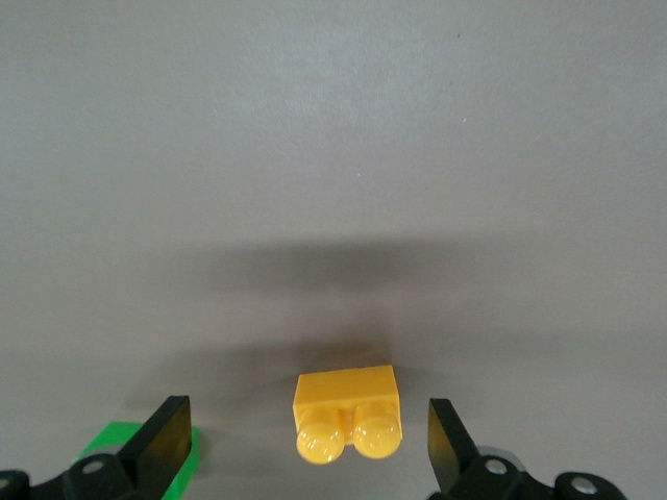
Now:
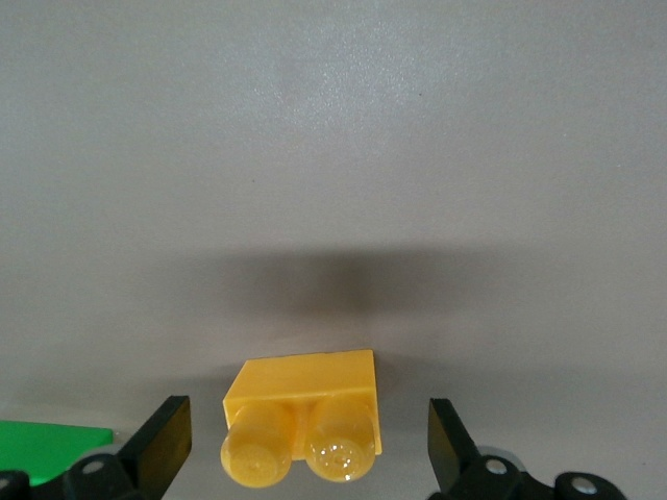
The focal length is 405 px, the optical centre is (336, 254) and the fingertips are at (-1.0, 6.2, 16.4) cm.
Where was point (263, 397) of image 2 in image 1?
[318, 403]
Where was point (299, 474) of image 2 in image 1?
[350, 453]
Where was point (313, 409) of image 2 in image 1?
[355, 410]
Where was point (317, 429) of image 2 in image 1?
[359, 424]
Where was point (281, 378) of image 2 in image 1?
[329, 388]
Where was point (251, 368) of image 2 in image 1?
[305, 381]
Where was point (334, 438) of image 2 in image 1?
[372, 429]
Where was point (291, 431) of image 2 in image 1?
[341, 425]
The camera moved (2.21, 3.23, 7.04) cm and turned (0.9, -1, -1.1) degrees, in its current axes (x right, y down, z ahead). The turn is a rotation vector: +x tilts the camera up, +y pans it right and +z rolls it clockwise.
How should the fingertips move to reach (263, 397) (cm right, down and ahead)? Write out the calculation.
Same point in image 1: (318, 403)
Lens distortion: small
With the camera's turn undone = (318, 403) rotated by (-0.9, 1, 1.1) degrees = (322, 410)
Parallax in x = 322 − 263 = 59 px
Pixels from centre = 322 − 336 = -14 px
Depth = (focal length × move right − pixels from centre × move ahead) ÷ parallax = (405 × 2.21 − (-14) × 7.04) ÷ 59 = (895.05 − (-98.56)) ÷ 59 = 993.61 ÷ 59 = 16.8 cm
Right of the camera = (x − centre x) × depth ÷ focal length = (263 − 336) × 16.8 ÷ 405 = -3.0 cm
Down from the camera = (y − centre y) × depth ÷ focal length = (397 − 254) × 16.8 ÷ 405 = 5.9 cm
From the fingertips = (right, down, depth) − fingertips = (-3.0, 5.9, 16.8) − (-1.0, 6.2, 16.4) = (-2.0, -0.3, 0.4) cm
Between the fingers? maybe
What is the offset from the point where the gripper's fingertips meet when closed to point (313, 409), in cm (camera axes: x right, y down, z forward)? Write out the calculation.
Same point in image 1: (355, 410)
Lens distortion: small
With the camera's turn undone = (355, 410) rotated by (-0.9, 1, 1.1) degrees = (359, 418)
Parallax in x = 359 − 313 = 46 px
Pixels from centre = 359 − 336 = 23 px
Depth = (focal length × move right − pixels from centre × move ahead) ÷ parallax = (405 × 2.21 − 23 × 7.04) ÷ 46 = (895.05 − 161.92) ÷ 46 = 733.13 ÷ 46 = 15.9 cm
Right of the camera = (x − centre x) × depth ÷ focal length = (313 − 336) × 15.9 ÷ 405 = -0.9 cm
Down from the camera = (y − centre y) × depth ÷ focal length = (409 − 254) × 15.9 ÷ 405 = 6.1 cm
From the fingertips = (right, down, depth) − fingertips = (-0.9, 6.1, 15.9) − (-1.0, 6.2, 16.4) = (0.1, -0.1, -0.5) cm
Between the fingers? yes
